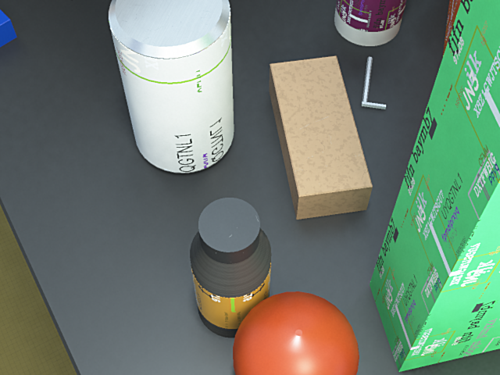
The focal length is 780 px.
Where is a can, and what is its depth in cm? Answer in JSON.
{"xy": [176, 79], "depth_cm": 42.3}
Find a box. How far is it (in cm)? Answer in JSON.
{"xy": [319, 138], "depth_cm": 48.8}
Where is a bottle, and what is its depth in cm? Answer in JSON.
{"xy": [229, 264], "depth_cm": 38.3}
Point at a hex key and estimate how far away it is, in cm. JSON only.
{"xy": [367, 87], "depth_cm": 54.3}
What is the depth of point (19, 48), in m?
0.565
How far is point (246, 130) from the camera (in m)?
0.528
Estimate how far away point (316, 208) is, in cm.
48.4
